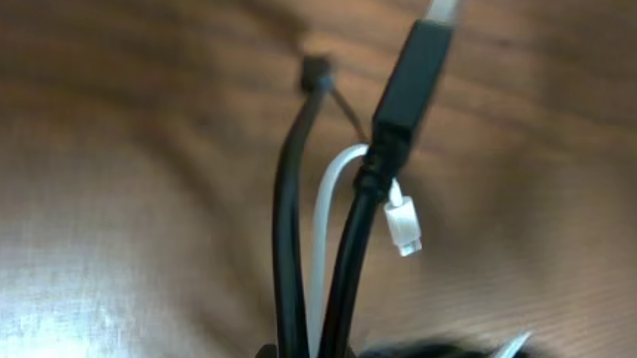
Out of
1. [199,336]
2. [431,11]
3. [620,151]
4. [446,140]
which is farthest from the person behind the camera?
[620,151]

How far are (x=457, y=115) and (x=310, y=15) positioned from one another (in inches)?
3.24

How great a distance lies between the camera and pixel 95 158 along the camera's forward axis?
0.138 m

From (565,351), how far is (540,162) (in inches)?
4.82

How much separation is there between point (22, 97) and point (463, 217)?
17.9cm

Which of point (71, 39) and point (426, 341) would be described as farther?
point (426, 341)

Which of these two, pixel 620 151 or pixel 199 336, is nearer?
pixel 199 336

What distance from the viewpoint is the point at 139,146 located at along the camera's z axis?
0.471 feet

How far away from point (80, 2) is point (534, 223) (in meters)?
0.226

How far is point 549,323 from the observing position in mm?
270

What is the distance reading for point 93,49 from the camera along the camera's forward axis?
0.135 m

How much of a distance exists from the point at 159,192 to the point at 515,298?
0.633 ft

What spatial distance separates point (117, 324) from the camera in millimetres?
146

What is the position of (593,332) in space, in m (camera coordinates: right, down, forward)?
(0.172, 0.096, 0.296)

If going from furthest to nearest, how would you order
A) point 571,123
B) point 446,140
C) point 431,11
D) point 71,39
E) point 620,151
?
1. point 620,151
2. point 571,123
3. point 446,140
4. point 431,11
5. point 71,39

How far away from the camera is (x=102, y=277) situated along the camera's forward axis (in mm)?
142

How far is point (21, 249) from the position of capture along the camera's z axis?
0.130m

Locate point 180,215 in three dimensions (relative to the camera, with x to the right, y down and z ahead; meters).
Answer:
(-0.044, 0.012, 0.152)

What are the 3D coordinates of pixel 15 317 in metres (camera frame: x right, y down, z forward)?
(-0.086, 0.039, 0.131)

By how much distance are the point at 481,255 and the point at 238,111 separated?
0.462ft

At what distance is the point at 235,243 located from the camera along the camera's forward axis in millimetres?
164

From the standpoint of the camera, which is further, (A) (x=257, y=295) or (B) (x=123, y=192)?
(A) (x=257, y=295)

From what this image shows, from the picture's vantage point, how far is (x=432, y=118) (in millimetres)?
205
